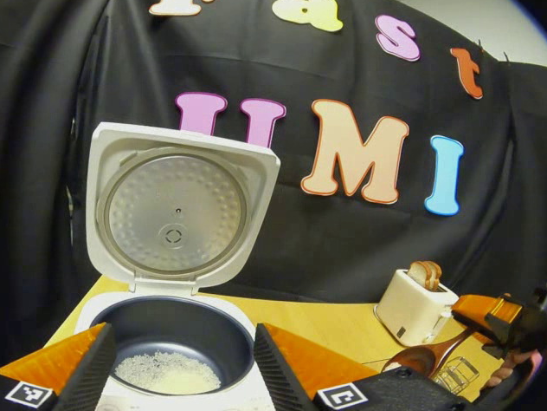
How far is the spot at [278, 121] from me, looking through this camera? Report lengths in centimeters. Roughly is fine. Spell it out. seventy-one centimetres
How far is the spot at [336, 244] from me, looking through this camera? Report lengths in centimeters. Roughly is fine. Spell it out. eighty-one centimetres
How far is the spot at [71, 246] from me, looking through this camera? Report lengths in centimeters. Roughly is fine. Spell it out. sixty-three centimetres
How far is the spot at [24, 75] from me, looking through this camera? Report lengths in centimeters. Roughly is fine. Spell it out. thirty-four centimetres
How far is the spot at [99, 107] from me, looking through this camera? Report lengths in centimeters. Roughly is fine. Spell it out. fifty-eight centimetres
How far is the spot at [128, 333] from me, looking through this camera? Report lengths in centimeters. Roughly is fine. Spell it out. thirty centimetres
